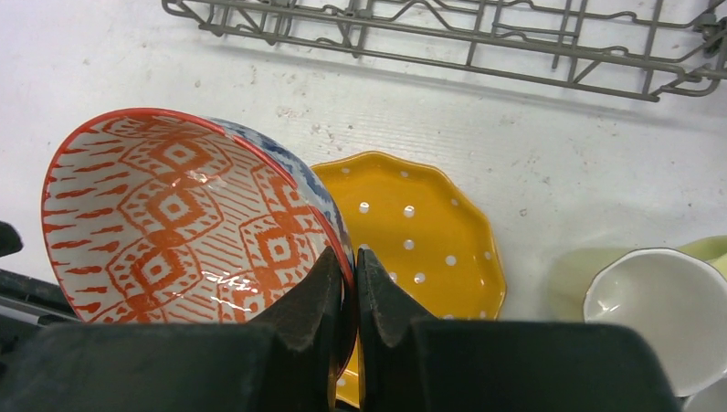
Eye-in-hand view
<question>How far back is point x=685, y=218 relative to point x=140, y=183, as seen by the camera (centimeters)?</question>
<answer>17.3 cm</answer>
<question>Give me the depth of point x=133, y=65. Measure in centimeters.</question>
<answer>41.2 cm</answer>
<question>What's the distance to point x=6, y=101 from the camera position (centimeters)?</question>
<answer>43.6 cm</answer>
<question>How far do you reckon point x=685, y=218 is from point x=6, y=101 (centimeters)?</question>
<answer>68.9 cm</answer>
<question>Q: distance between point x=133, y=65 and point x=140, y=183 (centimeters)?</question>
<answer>33.2 cm</answer>
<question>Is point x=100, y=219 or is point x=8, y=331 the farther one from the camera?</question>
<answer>point x=8, y=331</answer>
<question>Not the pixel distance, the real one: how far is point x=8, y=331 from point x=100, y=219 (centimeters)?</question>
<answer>41.3 cm</answer>
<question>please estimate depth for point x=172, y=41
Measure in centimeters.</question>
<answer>40.5 cm</answer>
